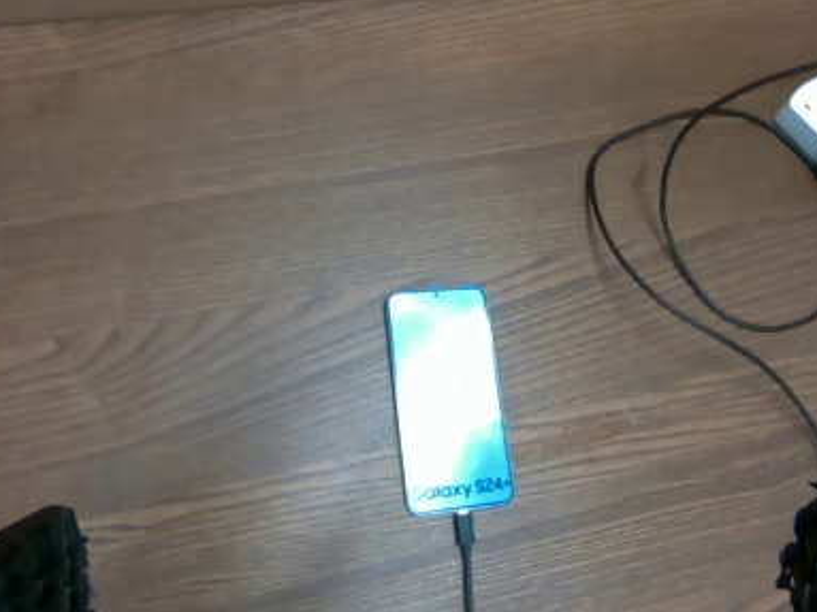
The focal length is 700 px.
Query: With 16 cm more along my pointing direction, would I still be short of the phone located at [444, 365]?
[A] Yes
[B] No
Result: [A]
